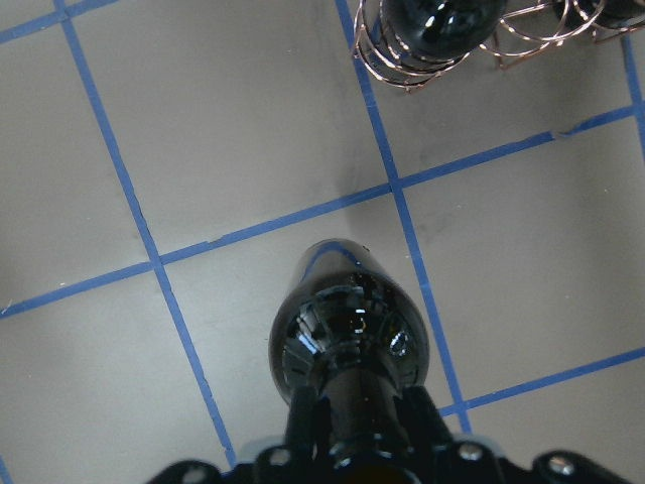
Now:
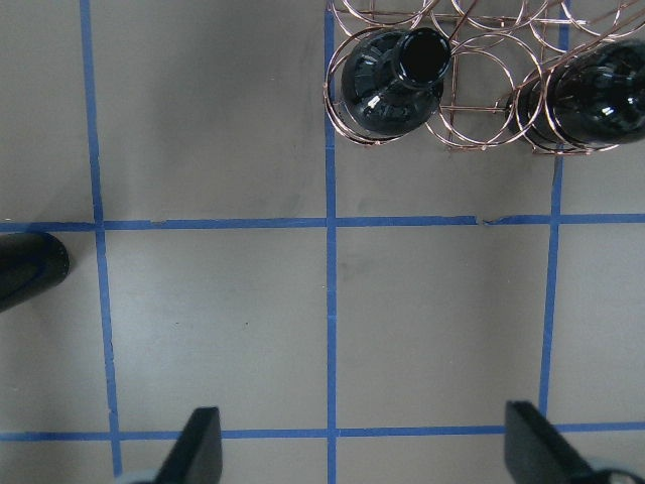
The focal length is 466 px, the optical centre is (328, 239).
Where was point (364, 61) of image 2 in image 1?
out of view
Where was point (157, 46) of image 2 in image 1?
[159, 55]
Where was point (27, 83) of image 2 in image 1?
[39, 137]
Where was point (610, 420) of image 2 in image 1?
out of view
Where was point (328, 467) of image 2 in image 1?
hidden
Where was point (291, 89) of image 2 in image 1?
[313, 55]
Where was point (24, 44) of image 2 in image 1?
[23, 97]
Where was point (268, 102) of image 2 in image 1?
[292, 77]
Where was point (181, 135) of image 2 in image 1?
[212, 141]
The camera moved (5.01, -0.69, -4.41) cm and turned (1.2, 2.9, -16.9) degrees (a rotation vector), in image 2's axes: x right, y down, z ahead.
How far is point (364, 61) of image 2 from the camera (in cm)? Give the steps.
In image 1: out of view, so can't triangulate
Depth: about 30.7 cm
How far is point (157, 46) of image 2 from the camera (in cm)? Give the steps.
In image 1: (159, 55)
Lens distortion: small
Corrected for the turn = (159, 55) rotated by (-1.2, -2.9, 16.9) degrees = (194, 18)
Parallax in x = 194 - 157 = 37 px
Pixels from centre = 194 - 328 = -134 px
Depth = (focal length * move right - pixels from centre * move ahead) / parallax = (466 * 5.01 - (-134) * (-4.41)) / 37 = (2334.66 - 590.94) / 37 = 1743.72 / 37 = 47.1 cm
